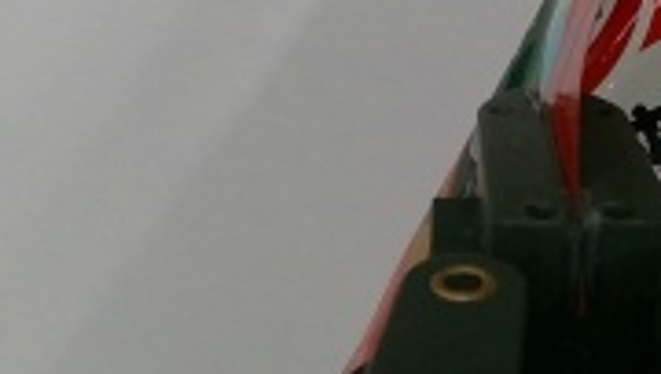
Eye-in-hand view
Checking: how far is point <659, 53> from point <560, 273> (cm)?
12.0 cm
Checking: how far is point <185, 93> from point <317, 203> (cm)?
6.7 cm
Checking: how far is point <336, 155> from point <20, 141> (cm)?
12.0 cm
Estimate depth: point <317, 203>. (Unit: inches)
10.7 in
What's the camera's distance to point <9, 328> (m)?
0.294 m
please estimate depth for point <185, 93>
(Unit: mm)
297 mm
